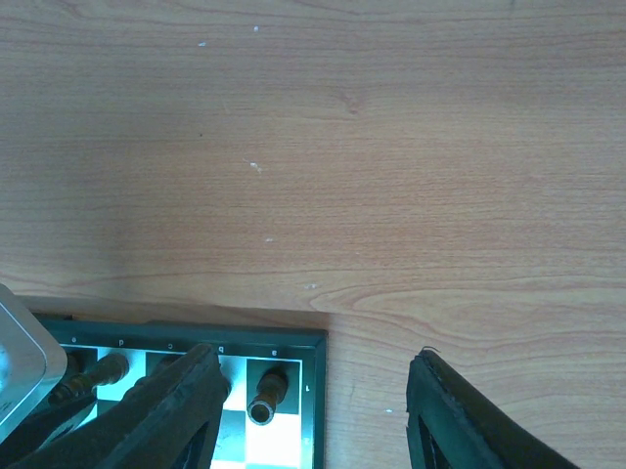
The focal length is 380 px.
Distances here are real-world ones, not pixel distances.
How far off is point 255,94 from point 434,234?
13.8 cm

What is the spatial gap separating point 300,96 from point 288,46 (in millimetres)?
32

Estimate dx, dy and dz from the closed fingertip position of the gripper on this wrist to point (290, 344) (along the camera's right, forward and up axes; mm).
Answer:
(-15, 126, -30)

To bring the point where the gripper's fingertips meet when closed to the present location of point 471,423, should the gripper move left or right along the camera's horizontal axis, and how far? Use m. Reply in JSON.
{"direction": "right", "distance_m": 0.024}

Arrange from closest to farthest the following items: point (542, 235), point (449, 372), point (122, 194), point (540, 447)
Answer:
point (540, 447) → point (449, 372) → point (542, 235) → point (122, 194)

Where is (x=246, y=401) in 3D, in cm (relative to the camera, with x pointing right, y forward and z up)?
(-3.9, 22.4, -9.8)

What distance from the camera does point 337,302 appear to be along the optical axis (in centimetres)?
23.4

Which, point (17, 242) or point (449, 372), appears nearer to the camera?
point (449, 372)

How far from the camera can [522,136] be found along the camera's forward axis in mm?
220

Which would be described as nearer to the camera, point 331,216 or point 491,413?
point 491,413

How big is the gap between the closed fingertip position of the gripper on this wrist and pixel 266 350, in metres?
0.14

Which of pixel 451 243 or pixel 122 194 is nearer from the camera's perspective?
pixel 451 243

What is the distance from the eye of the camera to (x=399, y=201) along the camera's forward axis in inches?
8.98

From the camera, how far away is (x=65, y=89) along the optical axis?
0.822 ft

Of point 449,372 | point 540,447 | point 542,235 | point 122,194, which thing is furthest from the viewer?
point 122,194

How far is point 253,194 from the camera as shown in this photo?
0.24 metres

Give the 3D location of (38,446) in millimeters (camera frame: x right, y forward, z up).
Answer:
(-110, 152, -85)

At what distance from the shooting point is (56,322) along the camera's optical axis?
0.24m

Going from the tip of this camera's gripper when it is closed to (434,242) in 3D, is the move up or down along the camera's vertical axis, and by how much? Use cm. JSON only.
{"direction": "up", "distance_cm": 2.9}

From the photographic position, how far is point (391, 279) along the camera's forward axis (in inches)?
9.04

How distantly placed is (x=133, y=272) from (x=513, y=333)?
23.7 cm

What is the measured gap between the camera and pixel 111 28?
9.68 inches

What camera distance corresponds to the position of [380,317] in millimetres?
231

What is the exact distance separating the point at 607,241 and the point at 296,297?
182 millimetres

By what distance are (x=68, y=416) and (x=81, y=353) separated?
68 mm

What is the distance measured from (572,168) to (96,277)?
11.85 inches

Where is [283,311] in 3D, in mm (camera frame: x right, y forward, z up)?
(-19, 237, -48)
